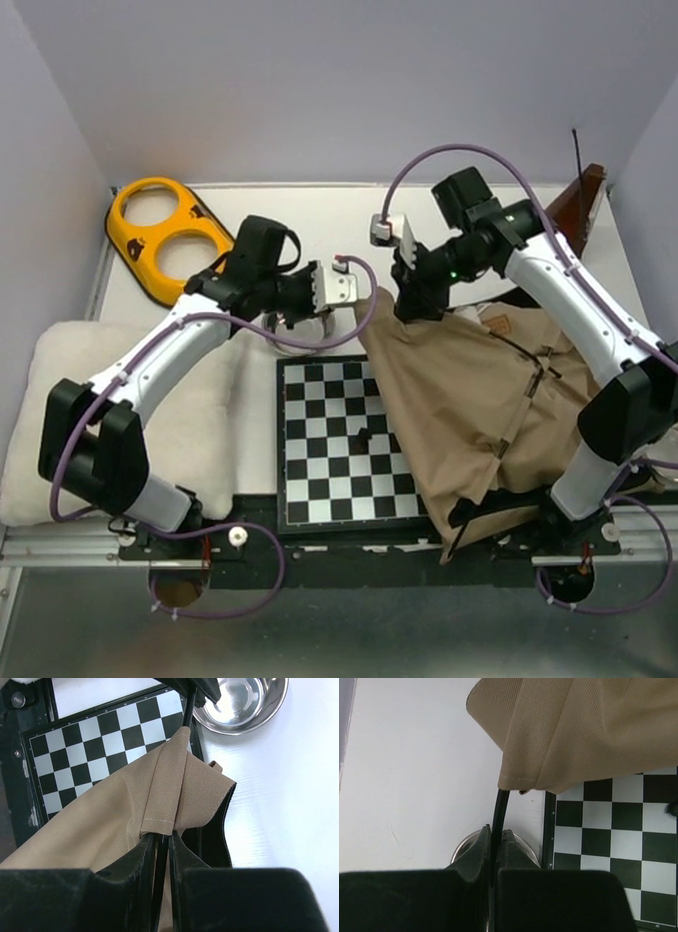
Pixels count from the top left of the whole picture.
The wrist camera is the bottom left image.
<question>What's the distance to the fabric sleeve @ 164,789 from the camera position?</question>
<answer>13.0 centimetres.</answer>
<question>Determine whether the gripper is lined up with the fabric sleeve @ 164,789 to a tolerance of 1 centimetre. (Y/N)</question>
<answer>N.</answer>
